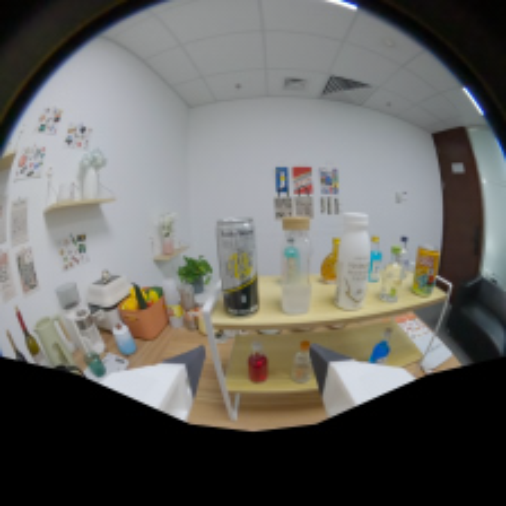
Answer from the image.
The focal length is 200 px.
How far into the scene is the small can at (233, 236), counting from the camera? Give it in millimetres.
253

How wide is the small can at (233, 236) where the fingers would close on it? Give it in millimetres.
50

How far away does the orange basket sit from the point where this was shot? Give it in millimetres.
655

